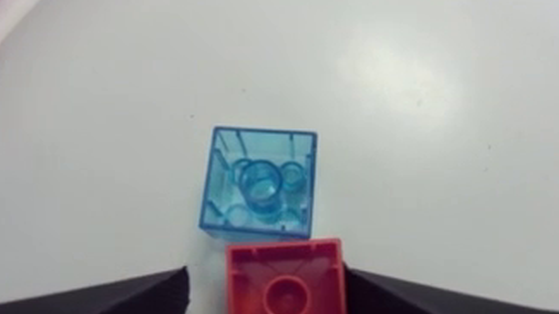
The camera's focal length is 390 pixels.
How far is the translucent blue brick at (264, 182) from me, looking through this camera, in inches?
About 4.5 inches.

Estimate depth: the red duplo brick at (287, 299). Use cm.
About 10.4 centimeters.

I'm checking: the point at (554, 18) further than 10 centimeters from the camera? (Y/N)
Y.

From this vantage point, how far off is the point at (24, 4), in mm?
About 182 millimeters.

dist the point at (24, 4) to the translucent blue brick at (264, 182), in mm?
About 188 millimeters.

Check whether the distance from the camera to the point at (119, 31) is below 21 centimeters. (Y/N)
Y.

